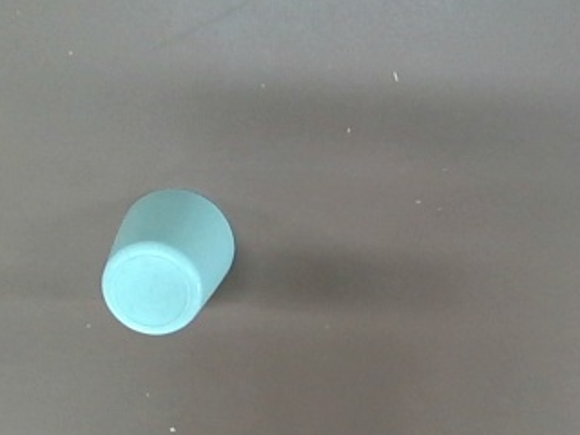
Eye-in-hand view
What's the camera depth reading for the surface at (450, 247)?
~461 mm

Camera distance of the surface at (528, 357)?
~481 mm

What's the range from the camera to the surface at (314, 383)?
~497 mm

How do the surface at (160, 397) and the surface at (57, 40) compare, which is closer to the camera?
the surface at (57, 40)

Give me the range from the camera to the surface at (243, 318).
~486 mm

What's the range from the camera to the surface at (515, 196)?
~448 mm

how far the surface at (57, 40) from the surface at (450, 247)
~278 mm

